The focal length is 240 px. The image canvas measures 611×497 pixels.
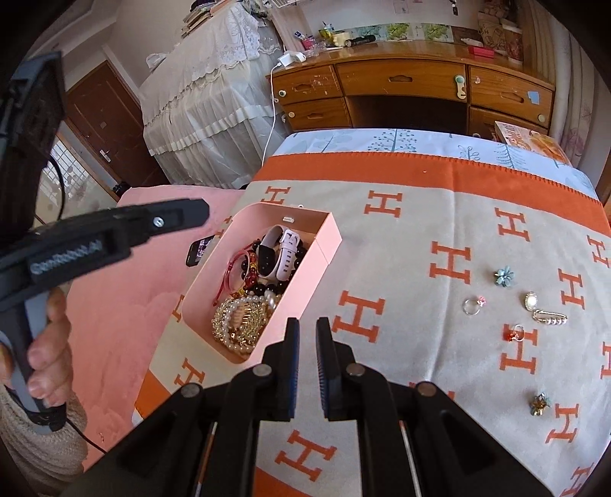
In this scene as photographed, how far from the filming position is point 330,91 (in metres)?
0.772

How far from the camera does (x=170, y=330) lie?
11.80 inches

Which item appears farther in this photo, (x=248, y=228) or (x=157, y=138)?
(x=157, y=138)

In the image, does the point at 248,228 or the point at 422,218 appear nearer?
the point at 422,218

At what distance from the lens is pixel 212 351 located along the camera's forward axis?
0.844ft

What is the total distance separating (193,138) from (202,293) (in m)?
1.430

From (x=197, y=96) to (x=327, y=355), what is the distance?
58.12 inches

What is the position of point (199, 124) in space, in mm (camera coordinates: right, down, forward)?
(-652, -849, 1131)

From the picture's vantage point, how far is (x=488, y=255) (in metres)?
0.196

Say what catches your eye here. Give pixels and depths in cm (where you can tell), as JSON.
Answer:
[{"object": "red charm", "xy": [514, 332]}, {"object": "blanket", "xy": [401, 237], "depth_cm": 24.7}, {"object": "oval stud", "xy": [530, 300]}, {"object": "ring", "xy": [472, 306]}, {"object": "knitted sleeve", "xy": [37, 439]}, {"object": "silver clip", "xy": [549, 317]}]

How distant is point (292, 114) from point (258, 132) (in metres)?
0.198

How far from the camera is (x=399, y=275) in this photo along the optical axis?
22.6 cm

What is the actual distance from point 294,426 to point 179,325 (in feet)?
0.716

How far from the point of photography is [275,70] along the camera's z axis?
791mm

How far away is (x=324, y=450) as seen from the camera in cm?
16.2

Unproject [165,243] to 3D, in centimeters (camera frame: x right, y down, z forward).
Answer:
(-48.0, -6.7, 69.0)

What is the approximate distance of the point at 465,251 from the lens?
0.686ft

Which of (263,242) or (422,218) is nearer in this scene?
(422,218)
